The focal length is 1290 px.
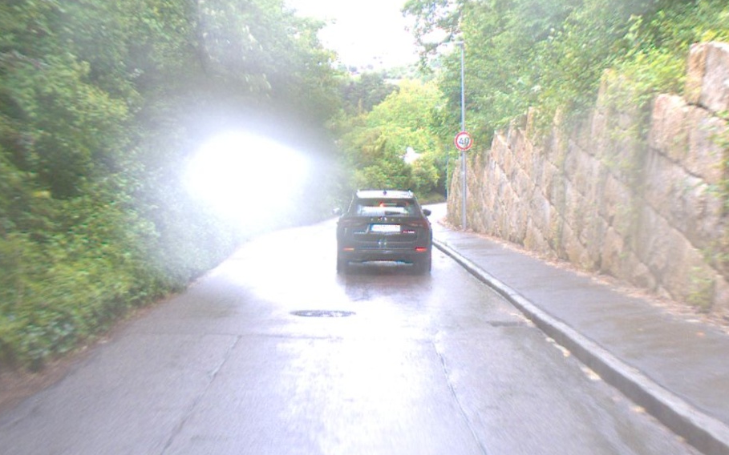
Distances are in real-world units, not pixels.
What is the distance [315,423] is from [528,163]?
21527 mm

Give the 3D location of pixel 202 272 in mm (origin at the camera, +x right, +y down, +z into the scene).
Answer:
(-2735, 724, 21966)

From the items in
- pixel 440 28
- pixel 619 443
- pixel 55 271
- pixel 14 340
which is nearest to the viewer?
pixel 619 443

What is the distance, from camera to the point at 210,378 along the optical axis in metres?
10.6

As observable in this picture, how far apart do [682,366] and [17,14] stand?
10.2 metres

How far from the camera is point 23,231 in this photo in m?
12.9

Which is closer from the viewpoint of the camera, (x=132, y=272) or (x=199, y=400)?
(x=199, y=400)

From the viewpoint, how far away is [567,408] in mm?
9502

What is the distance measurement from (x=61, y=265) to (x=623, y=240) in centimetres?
889

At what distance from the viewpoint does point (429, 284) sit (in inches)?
844

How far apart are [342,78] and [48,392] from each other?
48.9 metres

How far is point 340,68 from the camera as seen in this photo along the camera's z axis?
212ft

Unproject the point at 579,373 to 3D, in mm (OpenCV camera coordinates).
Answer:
(1876, 1218, 11307)

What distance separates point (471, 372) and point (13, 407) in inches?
160

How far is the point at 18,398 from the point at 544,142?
18261 mm

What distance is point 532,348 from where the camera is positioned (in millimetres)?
13212

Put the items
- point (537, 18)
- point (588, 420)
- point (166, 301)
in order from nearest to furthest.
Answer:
point (588, 420) < point (166, 301) < point (537, 18)

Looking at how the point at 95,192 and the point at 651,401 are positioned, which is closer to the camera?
the point at 651,401

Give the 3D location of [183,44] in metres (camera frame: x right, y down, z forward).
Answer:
(-2.75, -2.64, 19.62)

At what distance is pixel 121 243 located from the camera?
15.4 meters

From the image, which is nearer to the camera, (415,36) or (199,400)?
(199,400)

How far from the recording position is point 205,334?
1378 cm

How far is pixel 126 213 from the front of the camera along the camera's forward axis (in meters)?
17.3
